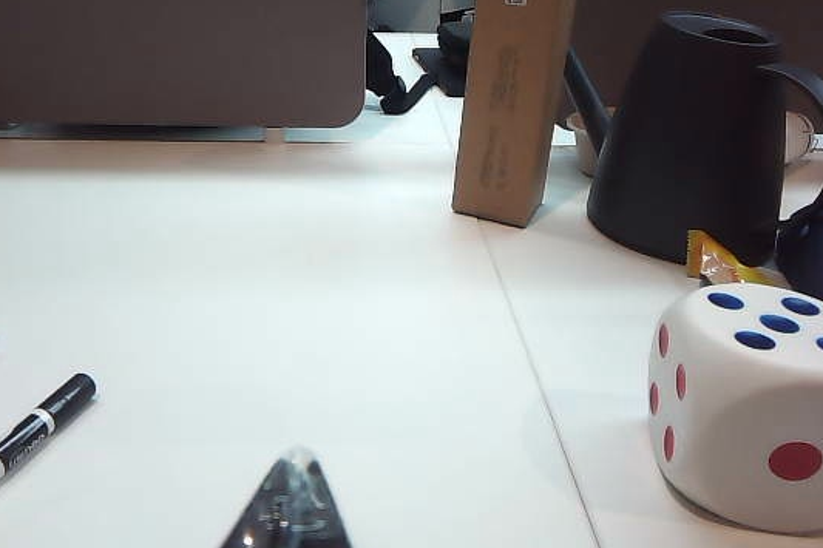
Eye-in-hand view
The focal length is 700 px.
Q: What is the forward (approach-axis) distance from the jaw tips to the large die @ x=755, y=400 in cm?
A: 14.1cm
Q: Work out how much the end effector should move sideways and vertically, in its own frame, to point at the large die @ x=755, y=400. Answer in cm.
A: right: 16.6cm, down: 14.2cm
